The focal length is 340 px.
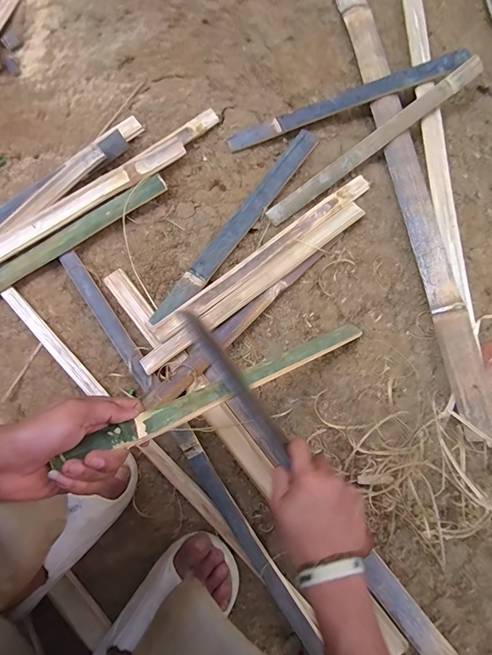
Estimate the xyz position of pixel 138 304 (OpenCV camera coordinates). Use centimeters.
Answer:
(-16.4, -3.5, 52.0)

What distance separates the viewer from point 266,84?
1.942 ft

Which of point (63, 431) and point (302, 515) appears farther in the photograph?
point (302, 515)

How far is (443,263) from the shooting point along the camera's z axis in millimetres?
499

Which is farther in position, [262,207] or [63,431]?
[262,207]

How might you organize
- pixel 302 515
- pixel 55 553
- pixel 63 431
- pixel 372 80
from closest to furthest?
pixel 63 431 → pixel 302 515 → pixel 55 553 → pixel 372 80

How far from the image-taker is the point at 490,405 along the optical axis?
457mm

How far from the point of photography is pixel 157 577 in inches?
16.87

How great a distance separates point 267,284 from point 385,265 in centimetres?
18.5

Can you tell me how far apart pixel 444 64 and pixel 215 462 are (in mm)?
712

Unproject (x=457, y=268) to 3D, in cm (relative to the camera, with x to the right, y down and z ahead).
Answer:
(31.4, -8.8, 50.5)

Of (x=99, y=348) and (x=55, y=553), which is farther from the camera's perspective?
(x=99, y=348)

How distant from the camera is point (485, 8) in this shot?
0.608 m

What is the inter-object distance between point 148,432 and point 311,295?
0.316 meters

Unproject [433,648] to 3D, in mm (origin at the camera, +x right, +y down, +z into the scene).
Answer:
(231, 395, 417)

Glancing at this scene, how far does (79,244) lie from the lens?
0.549 metres

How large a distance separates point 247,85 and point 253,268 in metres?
0.330

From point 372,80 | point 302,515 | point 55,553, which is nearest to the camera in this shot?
point 302,515

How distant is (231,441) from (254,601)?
8.25 inches

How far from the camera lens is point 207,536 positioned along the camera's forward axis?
1.482 feet

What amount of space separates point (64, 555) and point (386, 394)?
47.0cm

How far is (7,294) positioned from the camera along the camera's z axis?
538 mm

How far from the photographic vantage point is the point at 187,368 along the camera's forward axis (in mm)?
485
